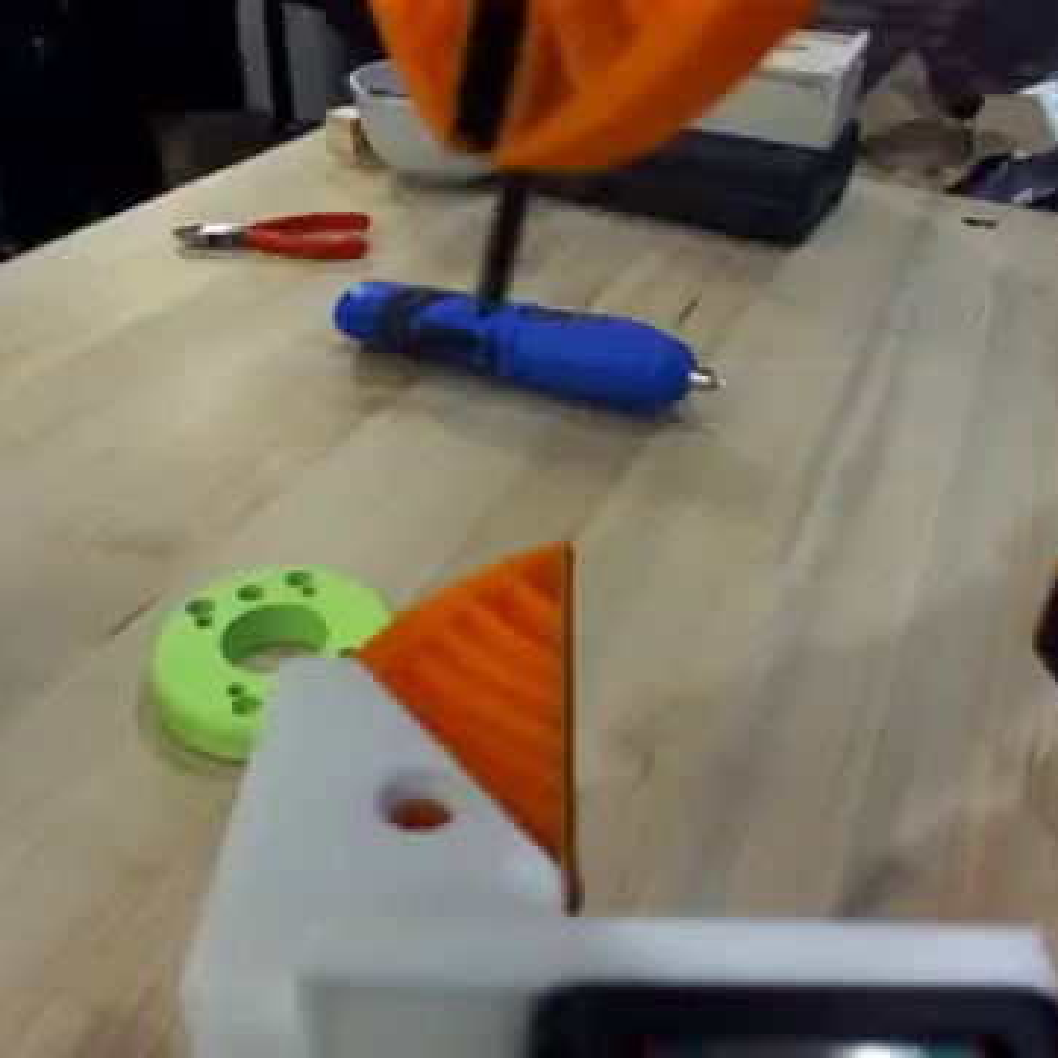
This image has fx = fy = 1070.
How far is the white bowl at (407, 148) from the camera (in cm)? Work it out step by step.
Physical span ~ 12.2 cm
Edge pixels: (351, 74), (456, 181)
Apparent span = sqrt((456 - 351)**2 + (181 - 74)**2) = 150 px
Distance from the camera = focal length * physical span / apparent span = 1070 * 12.2 / 150 = 87.0 cm
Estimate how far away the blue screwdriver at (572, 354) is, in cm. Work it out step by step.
Physical span ~ 21.9 cm
Edge pixels: (336, 307), (722, 385)
Apparent span = sqrt((722 - 336)**2 + (385 - 307)**2) = 394 px
Distance from the camera = focal length * physical span / apparent span = 1070 * 21.9 / 394 = 59.5 cm
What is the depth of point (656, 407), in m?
0.557
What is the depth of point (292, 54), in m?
2.751
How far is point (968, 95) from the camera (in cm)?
144.6
